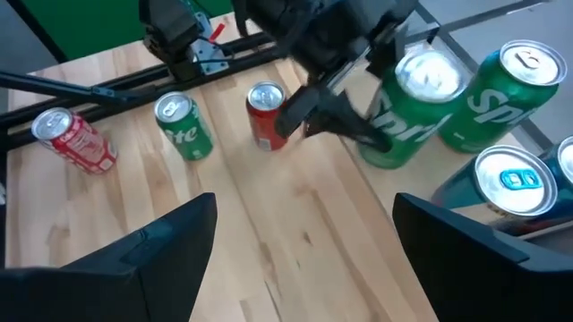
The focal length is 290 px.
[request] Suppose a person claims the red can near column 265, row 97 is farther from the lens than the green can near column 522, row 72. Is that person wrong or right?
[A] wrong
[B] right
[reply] [B] right
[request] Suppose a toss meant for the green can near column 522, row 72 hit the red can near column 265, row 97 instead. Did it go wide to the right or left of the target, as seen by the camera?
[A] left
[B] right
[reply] [A] left
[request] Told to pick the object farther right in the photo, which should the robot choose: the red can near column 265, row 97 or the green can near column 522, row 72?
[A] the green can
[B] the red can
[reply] [A] the green can
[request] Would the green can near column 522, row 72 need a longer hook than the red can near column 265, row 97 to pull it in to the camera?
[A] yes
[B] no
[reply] [B] no
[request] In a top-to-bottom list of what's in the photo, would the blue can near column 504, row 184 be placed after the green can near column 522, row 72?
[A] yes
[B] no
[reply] [A] yes
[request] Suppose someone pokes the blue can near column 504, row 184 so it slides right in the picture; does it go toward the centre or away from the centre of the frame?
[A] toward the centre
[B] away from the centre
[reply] [B] away from the centre
